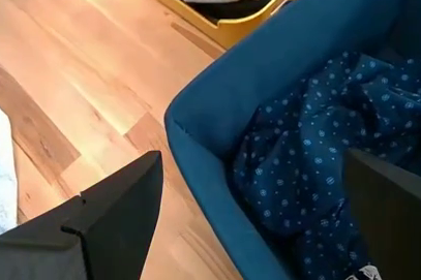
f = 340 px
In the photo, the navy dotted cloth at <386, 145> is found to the right of the gripper.
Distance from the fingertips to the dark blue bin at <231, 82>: 0.154 m.
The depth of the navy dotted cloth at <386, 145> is 0.237 m.
